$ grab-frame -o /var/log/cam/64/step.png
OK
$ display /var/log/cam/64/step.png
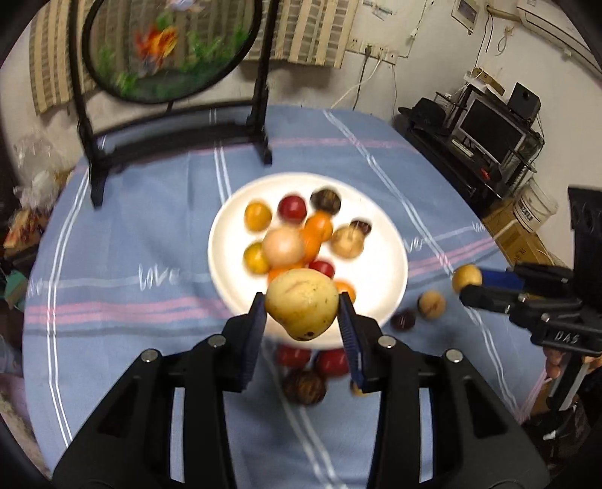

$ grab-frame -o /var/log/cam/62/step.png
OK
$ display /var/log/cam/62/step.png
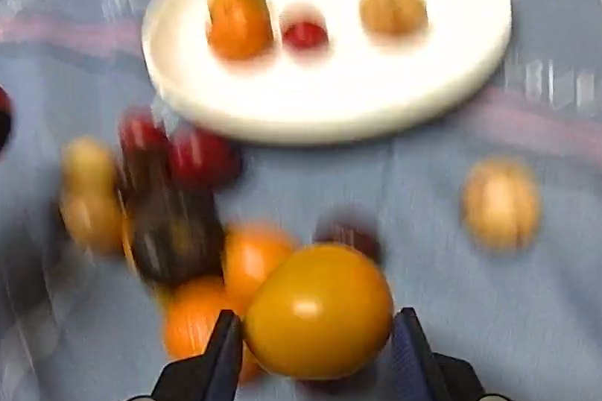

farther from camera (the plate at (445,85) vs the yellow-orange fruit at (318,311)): The plate.
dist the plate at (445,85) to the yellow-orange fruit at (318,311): 17 centimeters.
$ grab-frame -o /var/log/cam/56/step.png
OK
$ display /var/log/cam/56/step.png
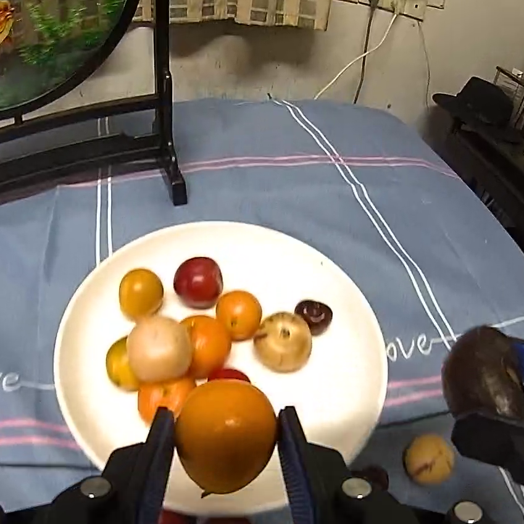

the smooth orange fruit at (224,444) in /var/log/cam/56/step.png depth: 11 centimeters.
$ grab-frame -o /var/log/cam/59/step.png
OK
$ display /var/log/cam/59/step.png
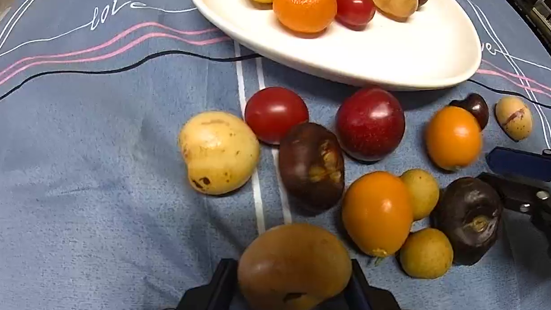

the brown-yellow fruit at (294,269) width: 4 centimeters.
